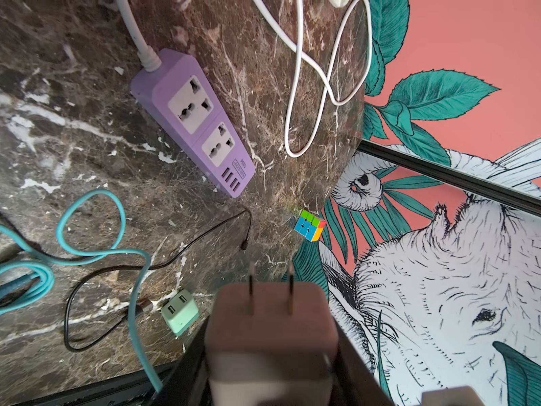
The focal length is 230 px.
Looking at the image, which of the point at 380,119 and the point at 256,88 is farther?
the point at 380,119

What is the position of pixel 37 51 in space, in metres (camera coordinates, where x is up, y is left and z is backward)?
(0.084, 0.138, -0.131)

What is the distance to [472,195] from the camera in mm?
696

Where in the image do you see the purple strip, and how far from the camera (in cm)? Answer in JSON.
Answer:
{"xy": [193, 123], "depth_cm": 20.0}

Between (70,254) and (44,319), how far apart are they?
5.9 centimetres

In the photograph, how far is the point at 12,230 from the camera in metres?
0.157

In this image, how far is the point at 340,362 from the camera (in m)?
0.072

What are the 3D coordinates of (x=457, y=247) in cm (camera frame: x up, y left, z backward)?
(-11.9, -53.9, -65.6)

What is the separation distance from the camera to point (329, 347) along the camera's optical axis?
69 mm

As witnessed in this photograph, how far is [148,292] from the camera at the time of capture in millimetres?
283

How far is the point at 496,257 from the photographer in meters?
0.620

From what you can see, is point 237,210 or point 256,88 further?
point 237,210

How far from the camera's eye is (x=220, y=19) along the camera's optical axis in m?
0.212

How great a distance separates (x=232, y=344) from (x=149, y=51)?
18.8 cm

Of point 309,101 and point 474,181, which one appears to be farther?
point 474,181

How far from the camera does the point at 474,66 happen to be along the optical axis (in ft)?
1.525

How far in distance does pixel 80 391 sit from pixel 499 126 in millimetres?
886

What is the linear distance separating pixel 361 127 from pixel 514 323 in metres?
0.606
